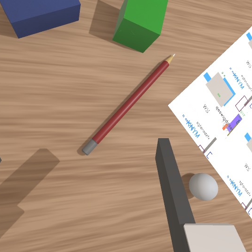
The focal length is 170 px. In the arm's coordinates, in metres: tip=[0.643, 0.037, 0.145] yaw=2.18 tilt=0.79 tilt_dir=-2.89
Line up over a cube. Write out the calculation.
Cube: at (140, 23)
Going straight down, the gripper lands at: (70, 142)
Gap right in the image ~ 0.054 m
Gap up in the image ~ 0.097 m
Image right, in the arm's axes = (cos(yaw), sin(yaw)) = (cos(2.18), sin(2.18)) = (-0.572, 0.820)
Image up, in the arm's axes = (-sin(yaw), cos(yaw)) = (-0.820, -0.572)
Move = gap right * image right + gap up * image up = 0.054 * (-0.572, 0.820) + 0.097 * (-0.820, -0.572) = (-0.110, -0.011) m
Target = tip + move = (0.643, 0.037) + (-0.110, -0.011) = (0.533, 0.026) m
Distance to move = sqrt((-0.110)**2 + (-0.011)**2) = 0.111 m
Lined up before the move (within 0.02 m)? 0.111 >= 0.02, so no
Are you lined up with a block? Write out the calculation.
Block: at (39, 14)
Going straight down, the gripper lands at: (70, 142)
Gap right in the image ~ -0.023 m
Gap up in the image ~ 0.099 m
Image right, in the arm's axes = (cos(yaw), sin(yaw)) = (cos(2.18), sin(2.18)) = (-0.572, 0.820)
Image up, in the arm's axes = (-sin(yaw), cos(yaw)) = (-0.820, -0.572)
Move = gap right * image right + gap up * image up = -0.023 * (-0.572, 0.820) + 0.099 * (-0.820, -0.572) = (-0.068, -0.075) m
Target = tip + move = (0.643, 0.037) + (-0.068, -0.075) = (0.575, -0.038) m
Distance to move = sqrt((-0.068)**2 + (-0.075)**2) = 0.101 m
Lined up (within 0.02 m)? 0.101 >= 0.02, so no
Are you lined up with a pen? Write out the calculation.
Pen: at (126, 106)
Going straight down, the gripper lands at: (70, 142)
Gap right in the image ~ 0.050 m
Gap up in the image ~ 0.032 m
Image right, in the arm's axes = (cos(yaw), sin(yaw)) = (cos(2.18), sin(2.18)) = (-0.572, 0.820)
Image up, in the arm's axes = (-sin(yaw), cos(yaw)) = (-0.820, -0.572)
Move = gap right * image right + gap up * image up = 0.050 * (-0.572, 0.820) + 0.032 * (-0.820, -0.572) = (-0.055, 0.023) m
Target = tip + move = (0.643, 0.037) + (-0.055, 0.023) = (0.588, 0.060) m
Distance to move = sqrt((-0.055)**2 + 0.023**2) = 0.060 m
Lined up (within 0.02 m)? 0.060 >= 0.02, so no
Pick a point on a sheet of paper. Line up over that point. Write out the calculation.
Sheet of paper: at (244, 116)
Going straight down, the gripper lands at: (70, 142)
Gap right in the image ~ 0.212 m
Gap up in the image ~ 0.025 m
Image right, in the arm's axes = (cos(yaw), sin(yaw)) = (cos(2.18), sin(2.18)) = (-0.572, 0.820)
Image up, in the arm's axes = (-sin(yaw), cos(yaw)) = (-0.820, -0.572)
Move = gap right * image right + gap up * image up = 0.212 * (-0.572, 0.820) + 0.025 * (-0.820, -0.572) = (-0.142, 0.160) m
Target = tip + move = (0.643, 0.037) + (-0.142, 0.160) = (0.501, 0.197) m
Distance to move = sqrt((-0.142)**2 + 0.160**2) = 0.214 m
Lined up before the move (within 0.02 m)? 0.214 >= 0.02, so no
